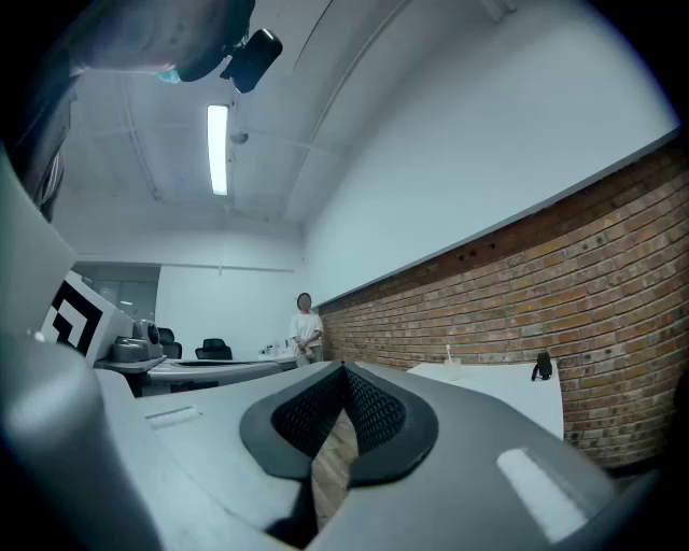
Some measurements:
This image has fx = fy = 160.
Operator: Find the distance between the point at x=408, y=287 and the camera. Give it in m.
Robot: approximately 1.149 m
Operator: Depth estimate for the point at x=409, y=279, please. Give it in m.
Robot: approximately 1.147 m
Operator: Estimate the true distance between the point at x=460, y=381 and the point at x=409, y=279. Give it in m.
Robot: approximately 0.735 m
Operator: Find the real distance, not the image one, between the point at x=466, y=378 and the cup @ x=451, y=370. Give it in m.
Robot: approximately 0.085 m
